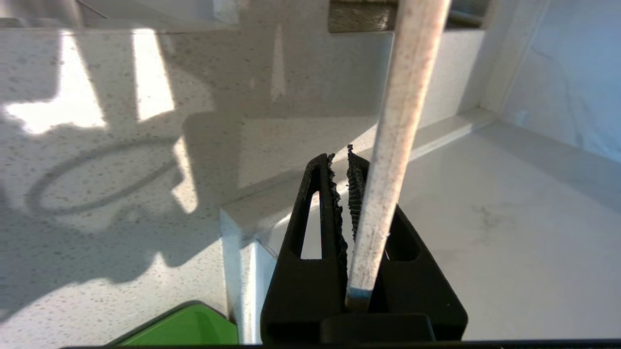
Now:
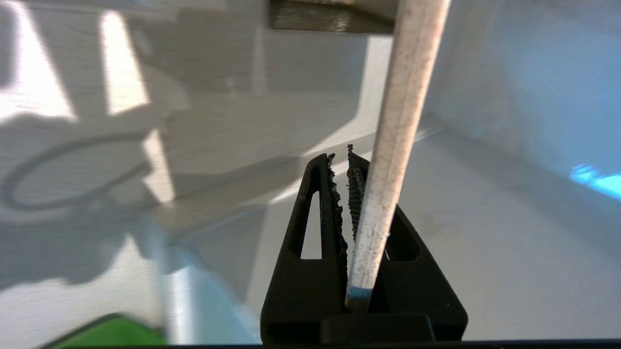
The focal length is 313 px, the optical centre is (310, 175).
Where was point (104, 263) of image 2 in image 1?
[187, 255]
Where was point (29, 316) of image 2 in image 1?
[131, 300]
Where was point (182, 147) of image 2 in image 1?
[254, 148]
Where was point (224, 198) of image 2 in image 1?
[289, 194]
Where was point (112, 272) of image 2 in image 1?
[193, 263]
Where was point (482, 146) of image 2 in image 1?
[534, 137]
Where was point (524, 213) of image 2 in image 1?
[588, 206]
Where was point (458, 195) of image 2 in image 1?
[514, 188]
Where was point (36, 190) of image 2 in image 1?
[140, 190]
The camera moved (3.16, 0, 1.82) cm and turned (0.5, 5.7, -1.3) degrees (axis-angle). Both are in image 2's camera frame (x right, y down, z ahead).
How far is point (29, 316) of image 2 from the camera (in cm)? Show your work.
Same point in image 1: (131, 300)
Lens distortion: small
Without the rotation = (131, 300) rotated by (-0.5, -5.7, 1.3) degrees = (83, 307)
Parallax in x = 83 - 29 = 54 px
Pixels from centre = 83 - 310 = -227 px
Depth = (focal length * move right - pixels from centre * move ahead) / parallax = (313 * 3.16 - (-227) * 1.82) / 54 = (989.08 - (-413.14)) / 54 = 1402.22 / 54 = 26.0 cm
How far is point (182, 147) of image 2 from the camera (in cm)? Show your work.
Same point in image 1: (254, 148)
Lens distortion: small
Without the rotation = (254, 148) rotated by (-0.5, -5.7, 1.3) degrees = (222, 149)
Parallax in x = 222 - 182 = 40 px
Pixels from centre = 222 - 310 = -88 px
Depth = (focal length * move right - pixels from centre * move ahead) / parallax = (313 * 3.16 - (-88) * 1.82) / 40 = (989.08 - (-160.16)) / 40 = 1149.24 / 40 = 28.7 cm
